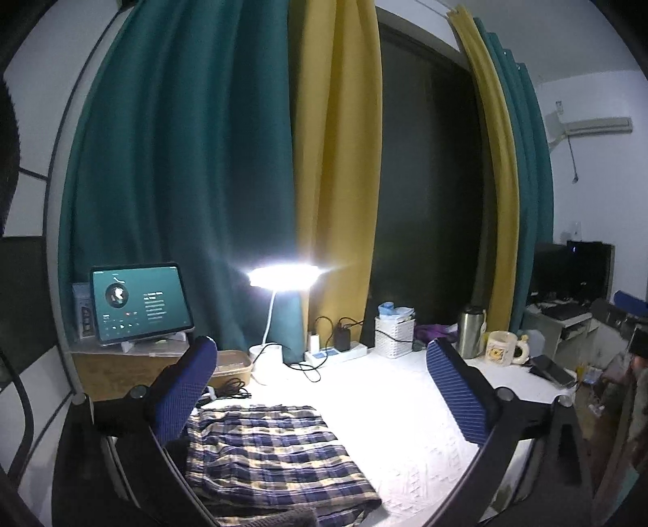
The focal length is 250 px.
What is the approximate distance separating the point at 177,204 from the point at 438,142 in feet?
3.384

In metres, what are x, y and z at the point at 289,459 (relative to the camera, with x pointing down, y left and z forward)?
(0.287, 0.048, 0.291)

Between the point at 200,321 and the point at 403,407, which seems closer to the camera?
the point at 403,407

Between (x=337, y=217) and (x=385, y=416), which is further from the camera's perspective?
(x=337, y=217)

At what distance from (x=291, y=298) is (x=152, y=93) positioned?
27.03 inches

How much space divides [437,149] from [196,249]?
3.286 ft

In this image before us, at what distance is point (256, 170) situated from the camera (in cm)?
53.0

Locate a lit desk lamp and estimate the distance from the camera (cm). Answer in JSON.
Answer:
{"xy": [284, 280], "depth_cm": 51.1}

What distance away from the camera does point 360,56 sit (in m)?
0.552

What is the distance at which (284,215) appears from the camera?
21.30 inches

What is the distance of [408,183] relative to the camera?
861 millimetres

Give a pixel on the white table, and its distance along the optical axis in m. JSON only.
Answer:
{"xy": [405, 422], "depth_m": 0.417}

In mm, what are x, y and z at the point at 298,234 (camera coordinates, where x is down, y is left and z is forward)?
(-79, 54, 569)

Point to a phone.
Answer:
(553, 371)

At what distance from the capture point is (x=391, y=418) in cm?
43.7

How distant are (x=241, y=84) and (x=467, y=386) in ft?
2.332

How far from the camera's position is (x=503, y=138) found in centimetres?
74.7

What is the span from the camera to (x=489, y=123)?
791 millimetres

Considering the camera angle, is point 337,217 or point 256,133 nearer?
point 256,133

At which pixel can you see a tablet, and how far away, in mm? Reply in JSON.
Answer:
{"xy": [140, 304], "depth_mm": 438}

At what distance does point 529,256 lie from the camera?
864 mm

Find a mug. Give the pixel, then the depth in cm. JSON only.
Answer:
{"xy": [502, 347], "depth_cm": 54.2}
